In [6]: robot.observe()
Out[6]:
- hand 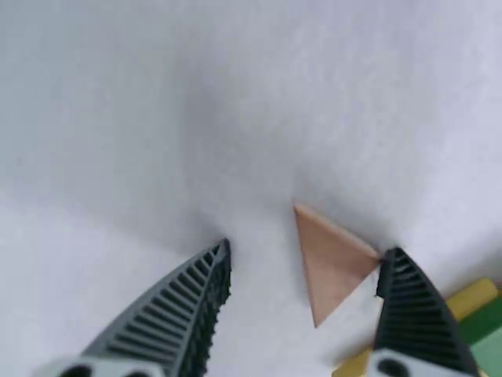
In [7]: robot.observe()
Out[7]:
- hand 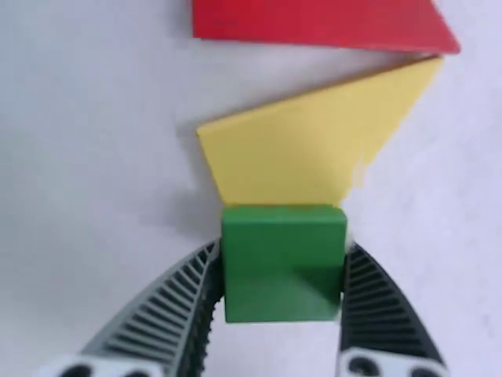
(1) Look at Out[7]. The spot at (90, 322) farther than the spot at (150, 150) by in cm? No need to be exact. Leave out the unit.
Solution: 3
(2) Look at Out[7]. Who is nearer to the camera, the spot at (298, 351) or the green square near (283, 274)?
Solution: green square near (283, 274)
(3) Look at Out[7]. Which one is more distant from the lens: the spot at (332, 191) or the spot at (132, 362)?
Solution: spot at (332, 191)
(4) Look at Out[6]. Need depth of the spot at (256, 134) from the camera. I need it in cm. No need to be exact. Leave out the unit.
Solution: 10
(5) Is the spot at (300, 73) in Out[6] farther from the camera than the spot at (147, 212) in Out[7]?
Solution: No
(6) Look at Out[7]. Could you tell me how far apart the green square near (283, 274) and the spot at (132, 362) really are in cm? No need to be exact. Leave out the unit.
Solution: 5
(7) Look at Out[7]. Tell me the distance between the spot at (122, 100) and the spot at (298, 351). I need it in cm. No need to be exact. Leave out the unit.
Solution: 12
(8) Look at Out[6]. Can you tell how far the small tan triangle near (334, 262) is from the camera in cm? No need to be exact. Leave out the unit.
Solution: 11
